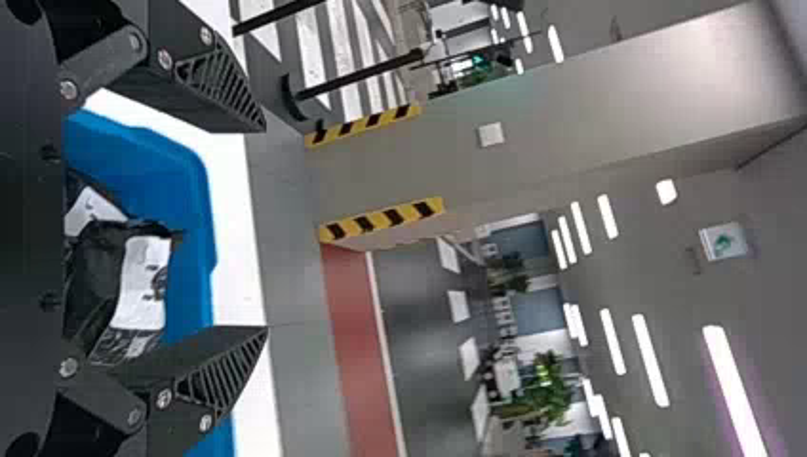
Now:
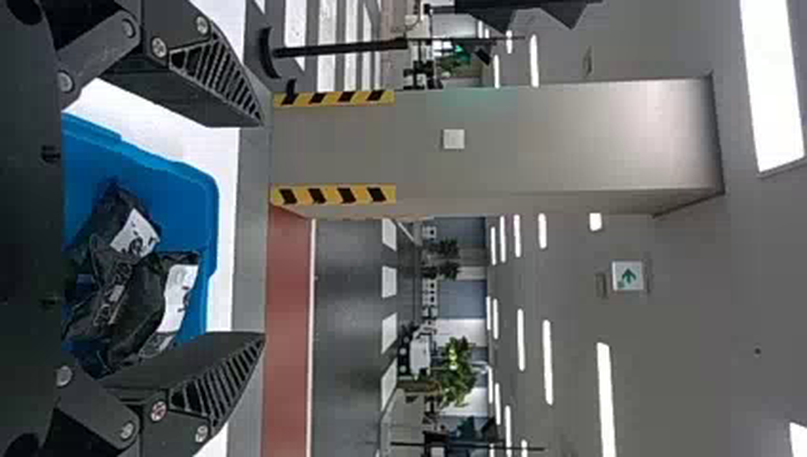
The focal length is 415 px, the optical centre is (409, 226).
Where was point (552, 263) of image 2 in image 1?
[629, 251]
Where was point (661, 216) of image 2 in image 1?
[745, 166]
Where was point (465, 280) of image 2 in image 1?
[537, 292]
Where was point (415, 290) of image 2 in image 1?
[488, 311]
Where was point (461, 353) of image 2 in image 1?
[551, 367]
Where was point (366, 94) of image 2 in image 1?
[393, 112]
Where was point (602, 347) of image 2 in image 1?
[712, 330]
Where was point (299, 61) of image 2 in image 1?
[323, 100]
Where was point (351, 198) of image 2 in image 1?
[398, 219]
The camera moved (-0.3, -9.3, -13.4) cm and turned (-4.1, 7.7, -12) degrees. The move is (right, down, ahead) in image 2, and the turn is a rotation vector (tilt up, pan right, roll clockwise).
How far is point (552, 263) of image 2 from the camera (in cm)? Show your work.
In image 1: (629, 251)
Lens distortion: small
Corrected for the turn = (629, 251) rotated by (4.1, -7.7, 12) degrees = (555, 258)
Disparity in y = 258 - 263 = -5 px, too small to triangulate
Estimated depth ≈ 614.0 cm
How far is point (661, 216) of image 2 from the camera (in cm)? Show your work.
In image 1: (745, 166)
Lens distortion: small
Corrected for the turn = (745, 166) rotated by (4.1, -7.7, 12) degrees = (671, 202)
Disparity in y = 202 - 216 = -14 px
Pixels from centre = 202 - 226 = -24 px
Depth = (focal length · move down - pixels from centre · move ahead) / disparity = (415 · (-9.3) - (-24) · (-13.4)) / (-14) = (-3859.5 - 321.6) / (-14) = -4181.1 / (-14) = 298.7 cm
